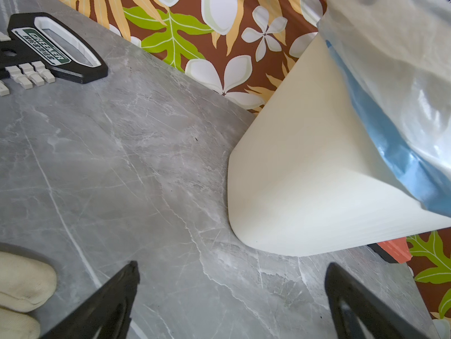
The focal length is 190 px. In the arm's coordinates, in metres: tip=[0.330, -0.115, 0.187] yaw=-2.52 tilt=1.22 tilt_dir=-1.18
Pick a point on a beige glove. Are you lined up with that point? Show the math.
Beige glove: at (9, 280)
Where the gripper would land, going straight down: (148, 306)
Offset right in the image ≈ -0.119 m
Offset up in the image ≈ 0.010 m
Image right, in the arm's axes = (cos(yaw), sin(yaw)) = (cos(-2.52), sin(-2.52)) = (-0.813, -0.582)
Image up, in the arm's axes = (-sin(yaw), cos(yaw)) = (0.582, -0.813)
Move = offset right · image right + offset up · image up = -0.119 · (-0.813, -0.582) + 0.010 · (0.582, -0.813) = (0.103, 0.061) m
New position = tip + move = (0.330, -0.115) + (0.103, 0.061) = (0.433, -0.054) m
Distance to move = √(0.103² + 0.061²) = 0.120 m
Lined up (within 0.02 m)? 0.120 ≥ 0.02, so no
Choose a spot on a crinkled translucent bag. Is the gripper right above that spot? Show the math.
Crinkled translucent bag: at (418, 60)
Where the gripper would land, going straight down: (148, 306)
Offset right in the image ≈ 0.055 m
Offset up in the image ≈ 0.086 m
Image right, in the arm's axes = (cos(yaw), sin(yaw)) = (cos(-2.52), sin(-2.52)) = (-0.813, -0.582)
Image up, in the arm's axes = (-sin(yaw), cos(yaw)) = (0.582, -0.813)
Move = offset right · image right + offset up · image up = 0.055 · (-0.813, -0.582) + 0.086 · (0.582, -0.813) = (0.005, -0.102) m
New position = tip + move = (0.330, -0.115) + (0.005, -0.102) = (0.335, -0.217) m
Distance to move = √(0.005² + (-0.102)²) = 0.102 m
Lined up (within 0.02 m)? 0.102 ≥ 0.02, so no
